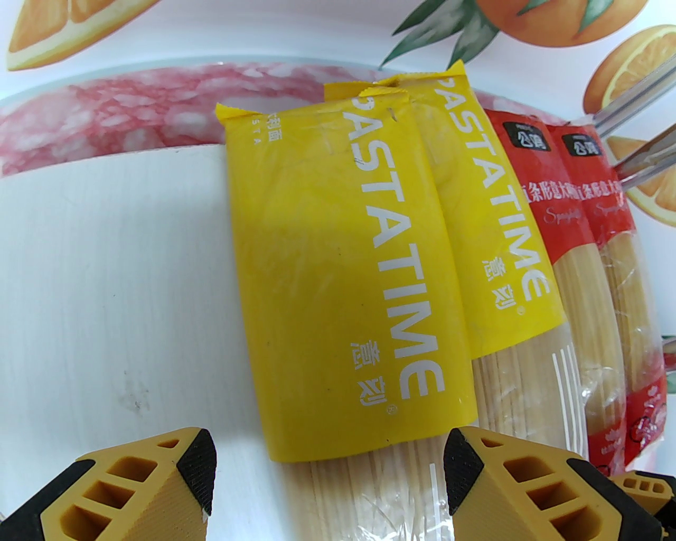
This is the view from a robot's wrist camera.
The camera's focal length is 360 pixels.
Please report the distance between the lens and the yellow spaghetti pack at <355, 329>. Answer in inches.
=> Approximately 4.6 in.
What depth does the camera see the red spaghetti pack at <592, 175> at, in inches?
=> Approximately 7.7 in.
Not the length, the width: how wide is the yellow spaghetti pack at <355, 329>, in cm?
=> Approximately 8.1 cm.
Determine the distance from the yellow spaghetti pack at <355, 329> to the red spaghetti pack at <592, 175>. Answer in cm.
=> Approximately 21.9 cm.
